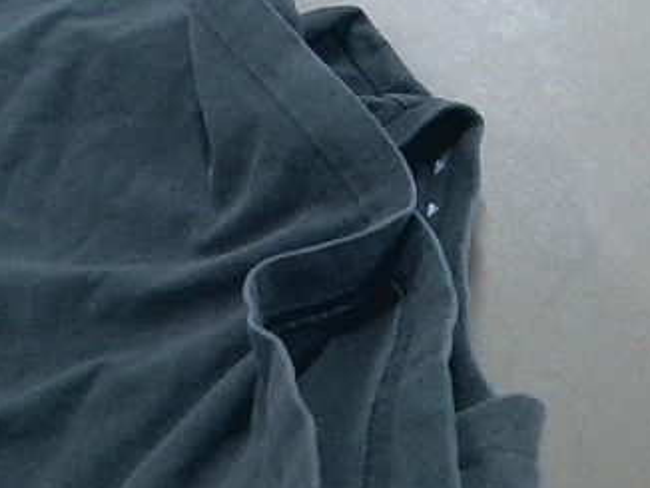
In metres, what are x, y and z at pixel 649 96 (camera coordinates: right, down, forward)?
(0.123, -0.056, 0.369)

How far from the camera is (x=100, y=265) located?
36.9 cm

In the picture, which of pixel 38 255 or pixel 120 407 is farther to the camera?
pixel 38 255

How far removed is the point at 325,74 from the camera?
0.358 metres

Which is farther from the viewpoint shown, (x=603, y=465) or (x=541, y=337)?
(x=541, y=337)

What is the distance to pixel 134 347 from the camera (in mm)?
355

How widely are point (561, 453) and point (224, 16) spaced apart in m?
0.217

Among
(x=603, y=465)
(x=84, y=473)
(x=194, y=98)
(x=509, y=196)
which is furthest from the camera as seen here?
(x=194, y=98)

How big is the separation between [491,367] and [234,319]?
9.6cm

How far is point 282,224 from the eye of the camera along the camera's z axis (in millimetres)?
359

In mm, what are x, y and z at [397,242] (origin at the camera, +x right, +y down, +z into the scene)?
(26, -1, 332)

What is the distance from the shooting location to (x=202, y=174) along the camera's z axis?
0.382m

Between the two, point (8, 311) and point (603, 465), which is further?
point (8, 311)

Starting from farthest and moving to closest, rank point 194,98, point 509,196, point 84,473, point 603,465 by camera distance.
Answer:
point 194,98, point 509,196, point 84,473, point 603,465

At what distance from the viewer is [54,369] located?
35.6 centimetres

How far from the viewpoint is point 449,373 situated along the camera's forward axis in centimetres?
33.1

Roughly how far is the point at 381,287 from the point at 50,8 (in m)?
0.212

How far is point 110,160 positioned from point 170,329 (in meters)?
0.085

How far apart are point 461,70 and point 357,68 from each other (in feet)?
0.139

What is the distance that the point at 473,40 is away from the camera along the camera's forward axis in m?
0.393

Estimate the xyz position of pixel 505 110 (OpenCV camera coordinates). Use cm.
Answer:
(7.1, -5.3, 37.6)

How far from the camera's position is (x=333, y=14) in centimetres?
40.0

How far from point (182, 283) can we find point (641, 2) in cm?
21.5
